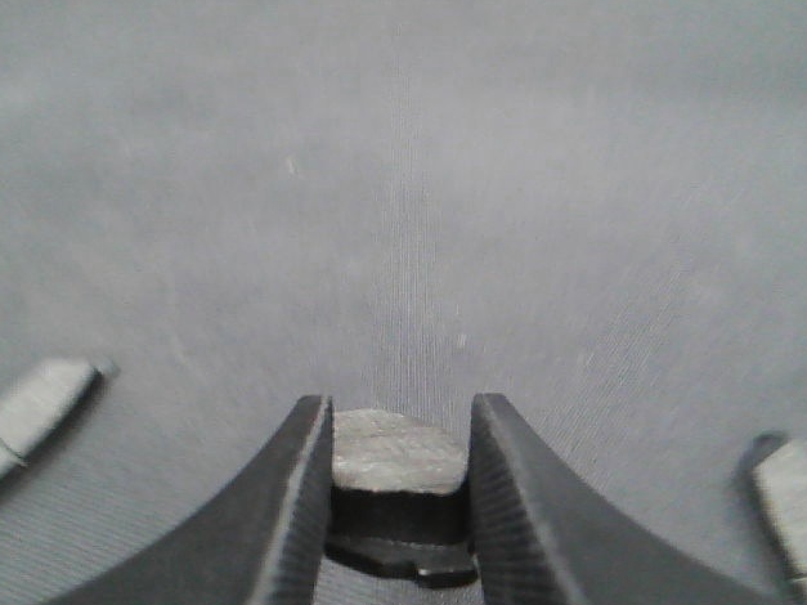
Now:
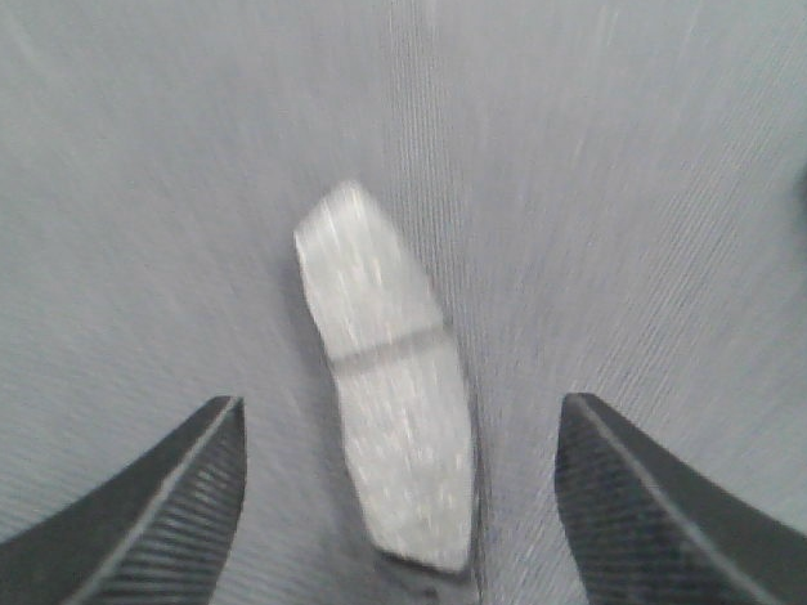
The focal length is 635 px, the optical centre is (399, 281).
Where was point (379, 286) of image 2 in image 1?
hidden
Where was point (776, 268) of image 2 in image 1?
[705, 521]
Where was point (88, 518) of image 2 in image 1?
on the gripper
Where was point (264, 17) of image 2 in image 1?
[325, 307]
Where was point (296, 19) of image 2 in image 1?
[348, 310]
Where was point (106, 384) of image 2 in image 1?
hidden
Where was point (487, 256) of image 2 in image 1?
hidden
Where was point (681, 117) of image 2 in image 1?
[629, 398]
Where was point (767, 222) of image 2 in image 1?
[696, 483]
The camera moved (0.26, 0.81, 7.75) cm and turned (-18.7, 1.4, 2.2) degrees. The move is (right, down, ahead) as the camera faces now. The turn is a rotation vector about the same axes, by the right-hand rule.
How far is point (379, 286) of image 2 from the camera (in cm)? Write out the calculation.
Same point in image 1: hidden, so can't triangulate
Estimated depth ≈ 19.0 cm
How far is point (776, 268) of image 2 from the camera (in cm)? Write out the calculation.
Same point in image 1: (705, 521)
Lens distortion: small
Corrected for the turn = (705, 521) rotated by (18.7, -1.4, -2.2) degrees = (673, 291)
Disparity in x = 673 - 776 = -103 px
Pixels from centre = 673 - 399 = 274 px
Depth = (focal length · move right - pixels from centre · move ahead) / disparity = (635 · 0.26 - 274 · 7.75) / (-103) = (165.1 - 2123.5) / (-103) = -1958.4 / (-103) = 19.0 cm
